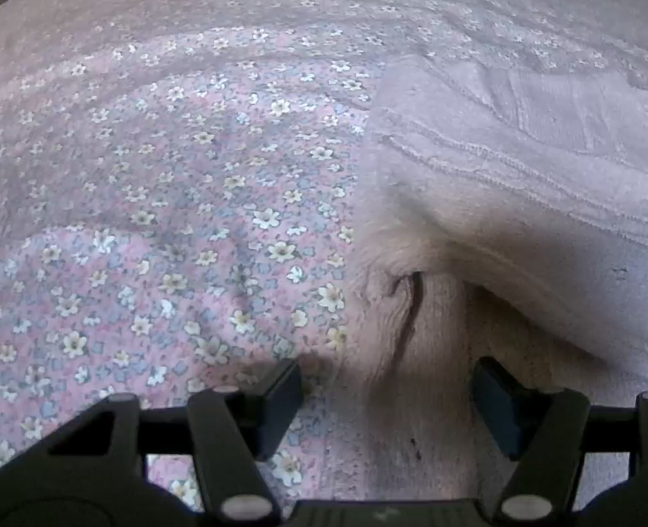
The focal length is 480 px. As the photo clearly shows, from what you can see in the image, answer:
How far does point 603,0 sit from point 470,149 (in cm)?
43.1

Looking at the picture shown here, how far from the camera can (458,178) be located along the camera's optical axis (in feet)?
0.735

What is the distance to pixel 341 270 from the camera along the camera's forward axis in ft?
0.625

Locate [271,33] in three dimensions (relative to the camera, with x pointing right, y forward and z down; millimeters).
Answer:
(-43, 326, -168)

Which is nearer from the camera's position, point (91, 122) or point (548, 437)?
point (548, 437)

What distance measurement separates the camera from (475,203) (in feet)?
0.696

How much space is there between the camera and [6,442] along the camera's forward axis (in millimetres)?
143

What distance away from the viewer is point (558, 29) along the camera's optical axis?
0.367 m

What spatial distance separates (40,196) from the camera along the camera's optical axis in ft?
0.745

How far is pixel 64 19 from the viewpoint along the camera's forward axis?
0.408 metres

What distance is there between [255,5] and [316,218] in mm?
276

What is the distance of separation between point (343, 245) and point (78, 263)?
119 millimetres

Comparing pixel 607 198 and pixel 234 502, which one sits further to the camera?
pixel 607 198

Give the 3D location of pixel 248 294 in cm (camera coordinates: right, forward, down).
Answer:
(-2.9, 18.4, 1.2)

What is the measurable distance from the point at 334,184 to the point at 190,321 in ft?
0.307

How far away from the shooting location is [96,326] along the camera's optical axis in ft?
0.573

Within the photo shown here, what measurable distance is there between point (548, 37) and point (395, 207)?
27.3cm

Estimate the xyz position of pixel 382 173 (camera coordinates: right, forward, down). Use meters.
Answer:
(0.028, 0.228, -0.043)

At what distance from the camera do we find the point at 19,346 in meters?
0.169

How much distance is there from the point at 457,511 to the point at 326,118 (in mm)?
231

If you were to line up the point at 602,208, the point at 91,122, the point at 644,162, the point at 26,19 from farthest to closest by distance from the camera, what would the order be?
1. the point at 26,19
2. the point at 91,122
3. the point at 644,162
4. the point at 602,208

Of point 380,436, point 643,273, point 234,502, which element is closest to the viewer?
point 234,502

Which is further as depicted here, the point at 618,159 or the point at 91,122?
the point at 91,122
